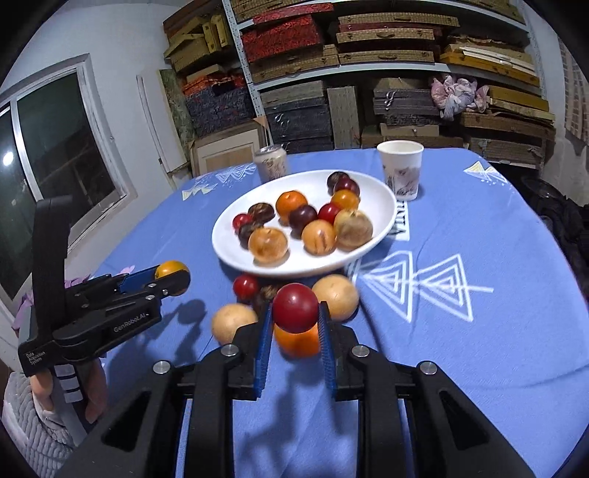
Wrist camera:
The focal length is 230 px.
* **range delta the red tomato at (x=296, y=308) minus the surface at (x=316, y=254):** -147 millimeters
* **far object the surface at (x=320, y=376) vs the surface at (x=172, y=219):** the surface at (x=172, y=219)
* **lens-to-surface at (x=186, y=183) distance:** 676 millimeters
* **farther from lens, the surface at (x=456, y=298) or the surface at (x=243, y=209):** the surface at (x=243, y=209)
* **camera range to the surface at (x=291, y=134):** 1292 millimeters
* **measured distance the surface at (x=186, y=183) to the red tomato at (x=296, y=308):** 718 millimeters
